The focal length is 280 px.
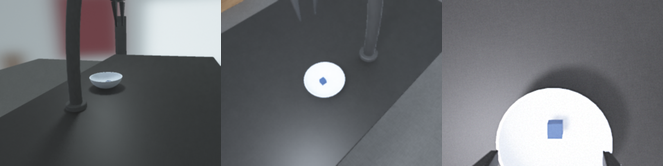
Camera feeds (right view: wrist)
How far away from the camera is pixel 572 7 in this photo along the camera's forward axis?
0.44 metres

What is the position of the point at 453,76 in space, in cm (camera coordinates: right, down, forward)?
(-16.4, -1.0, 47.4)

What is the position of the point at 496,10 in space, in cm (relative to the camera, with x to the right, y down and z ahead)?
(-8.9, -11.7, 45.1)

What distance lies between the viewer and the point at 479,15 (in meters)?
0.46

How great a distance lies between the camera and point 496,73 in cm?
46.8

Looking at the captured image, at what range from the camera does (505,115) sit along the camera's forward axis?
1.382ft

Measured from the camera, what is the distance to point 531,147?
0.48m

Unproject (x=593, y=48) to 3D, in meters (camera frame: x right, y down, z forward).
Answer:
(0.067, -0.057, 0.449)

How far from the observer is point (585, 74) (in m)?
0.46

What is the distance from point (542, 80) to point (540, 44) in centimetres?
6.0

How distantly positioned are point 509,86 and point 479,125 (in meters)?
0.09

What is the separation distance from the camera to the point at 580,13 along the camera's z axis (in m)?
0.44

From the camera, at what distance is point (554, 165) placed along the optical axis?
476mm

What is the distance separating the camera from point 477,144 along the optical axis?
49.0cm
